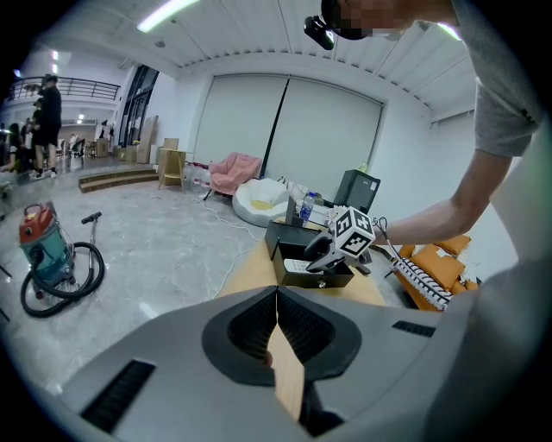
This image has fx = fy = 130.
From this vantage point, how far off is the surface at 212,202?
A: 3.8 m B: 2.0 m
B
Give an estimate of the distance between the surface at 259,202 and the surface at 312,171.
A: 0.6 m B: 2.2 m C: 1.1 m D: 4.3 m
C
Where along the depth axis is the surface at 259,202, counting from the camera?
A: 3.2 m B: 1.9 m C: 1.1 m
B
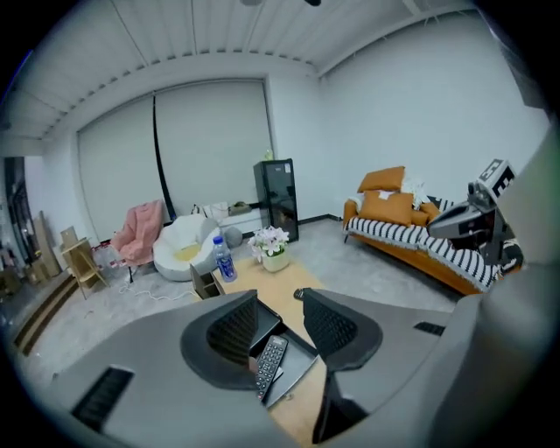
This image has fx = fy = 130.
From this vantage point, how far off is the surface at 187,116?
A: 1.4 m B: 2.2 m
A
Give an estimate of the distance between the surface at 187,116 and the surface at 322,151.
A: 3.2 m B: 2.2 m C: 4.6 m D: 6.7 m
B
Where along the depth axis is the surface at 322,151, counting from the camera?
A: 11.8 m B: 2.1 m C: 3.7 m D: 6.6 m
B
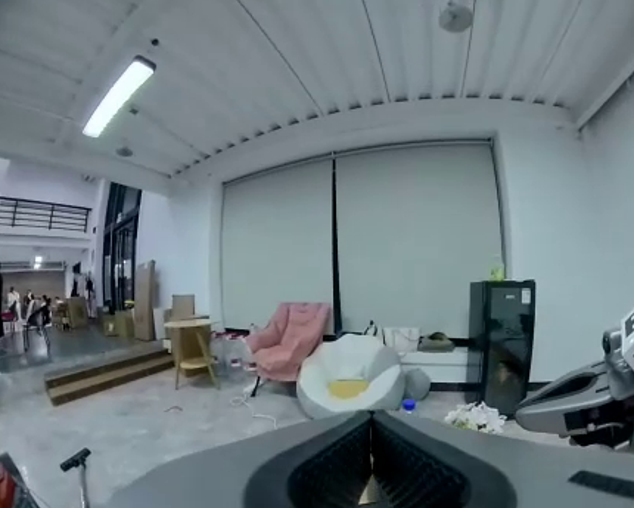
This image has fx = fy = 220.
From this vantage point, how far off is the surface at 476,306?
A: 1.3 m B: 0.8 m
A
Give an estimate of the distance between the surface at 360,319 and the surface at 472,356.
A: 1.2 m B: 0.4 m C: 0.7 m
A
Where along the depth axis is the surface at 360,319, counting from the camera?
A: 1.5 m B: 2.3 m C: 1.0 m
B
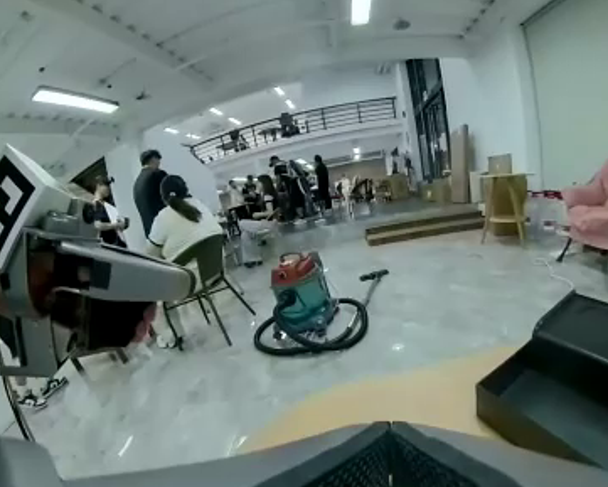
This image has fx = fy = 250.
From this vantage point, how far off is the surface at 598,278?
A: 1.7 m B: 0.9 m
B
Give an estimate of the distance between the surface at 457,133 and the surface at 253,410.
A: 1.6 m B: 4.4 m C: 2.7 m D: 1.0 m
B
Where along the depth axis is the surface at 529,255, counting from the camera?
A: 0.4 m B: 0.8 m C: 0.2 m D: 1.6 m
D
